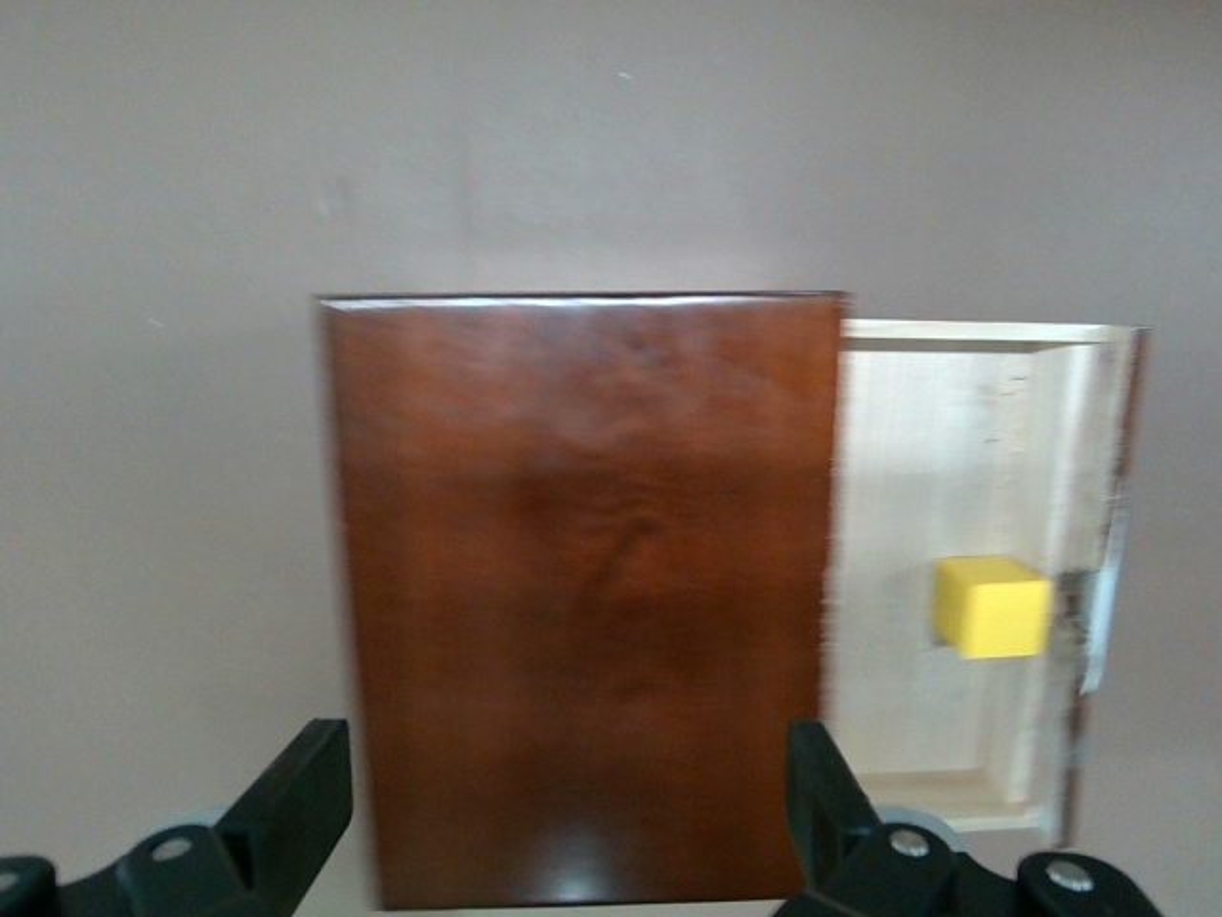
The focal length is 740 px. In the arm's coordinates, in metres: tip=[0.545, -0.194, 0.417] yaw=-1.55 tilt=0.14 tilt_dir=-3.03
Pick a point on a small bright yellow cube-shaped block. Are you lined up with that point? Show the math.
Small bright yellow cube-shaped block: at (990, 600)
Where the gripper would land: (591, 493)
Gap right in the picture ≈ 0.235 m
Gap up in the picture ≈ -0.084 m
Picture right, in the arm's axes = (cos(yaw), sin(yaw)) = (cos(-1.55), sin(-1.55)) = (0.021, -1.000)
Picture up, in the arm's axes = (-sin(yaw), cos(yaw)) = (1.000, 0.021)
Move = gap right × picture right + gap up × picture up = 0.235 × (0.021, -1.000) + (-0.084) × (1.000, 0.021) = (-0.079, -0.237) m
Target = tip + move = (0.545, -0.194) + (-0.079, -0.237) = (0.466, -0.431) m
Distance to move = √((-0.079)² + (-0.237)²) = 0.250 m
Lined up (within 0.02 m)? 0.250 ≥ 0.02, so no
